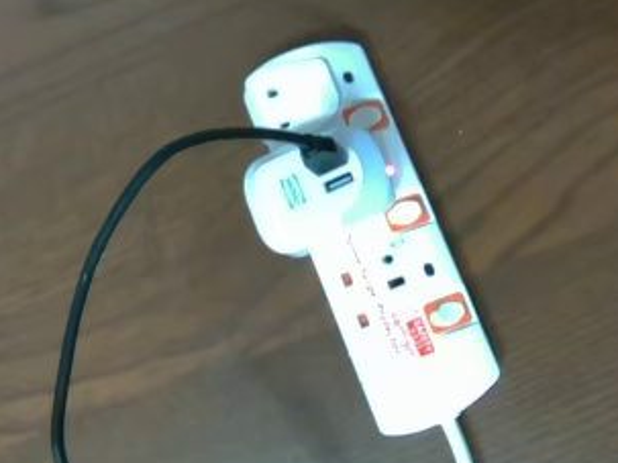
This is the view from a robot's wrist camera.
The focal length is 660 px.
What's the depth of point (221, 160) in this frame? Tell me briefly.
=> I'd say 387 millimetres.
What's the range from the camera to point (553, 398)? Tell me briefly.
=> The depth is 330 millimetres.
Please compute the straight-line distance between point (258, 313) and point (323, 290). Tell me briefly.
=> It comes to 39 millimetres.
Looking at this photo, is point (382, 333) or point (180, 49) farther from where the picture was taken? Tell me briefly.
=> Point (180, 49) is farther.
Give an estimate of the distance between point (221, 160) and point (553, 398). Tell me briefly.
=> Straight line: 221 millimetres.
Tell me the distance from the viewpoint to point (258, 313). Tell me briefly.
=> Depth: 369 millimetres.
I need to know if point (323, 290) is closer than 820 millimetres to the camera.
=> Yes.
